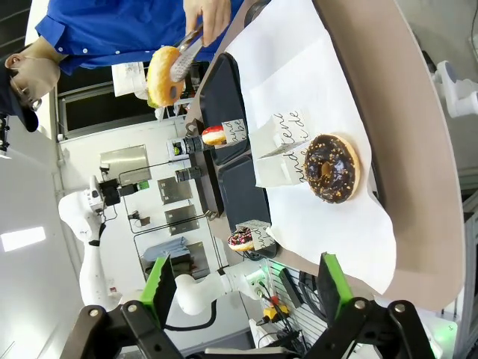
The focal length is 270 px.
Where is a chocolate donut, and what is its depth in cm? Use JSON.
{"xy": [332, 168], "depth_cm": 34.8}
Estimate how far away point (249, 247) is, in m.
0.615
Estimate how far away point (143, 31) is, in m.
0.598
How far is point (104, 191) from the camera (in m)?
0.805
